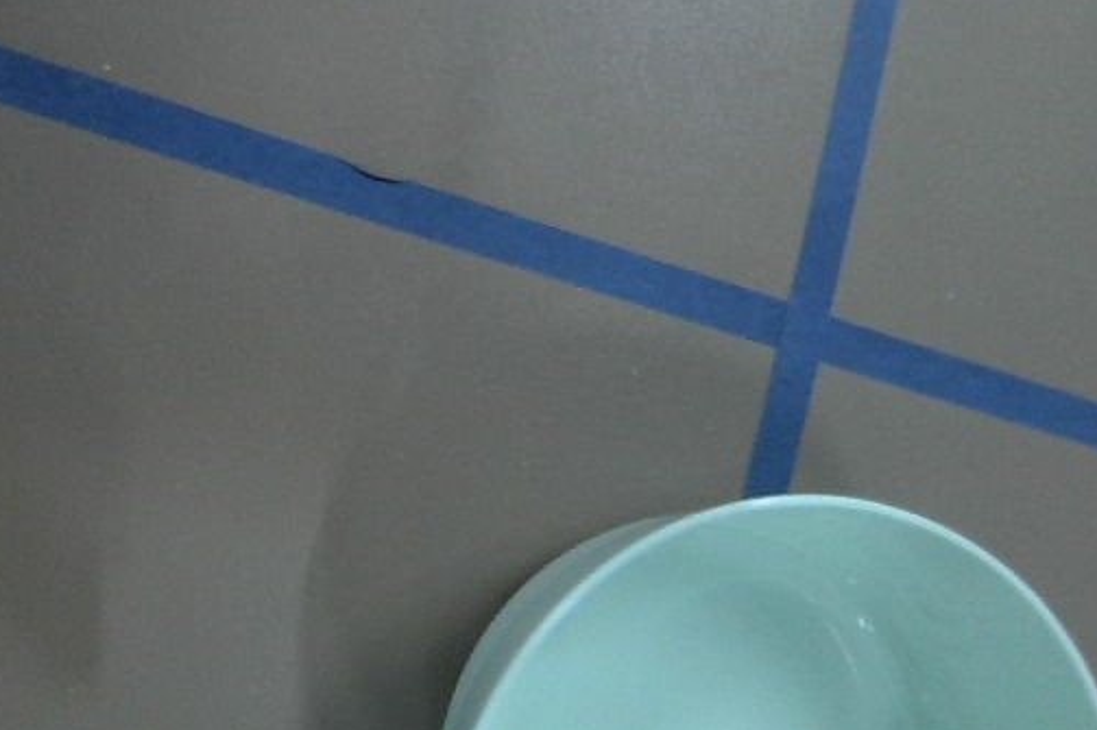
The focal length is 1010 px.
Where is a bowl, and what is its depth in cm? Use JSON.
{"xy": [799, 659], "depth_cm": 20.0}
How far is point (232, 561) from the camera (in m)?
0.186
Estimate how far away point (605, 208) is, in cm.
20.1
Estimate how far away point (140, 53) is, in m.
0.186
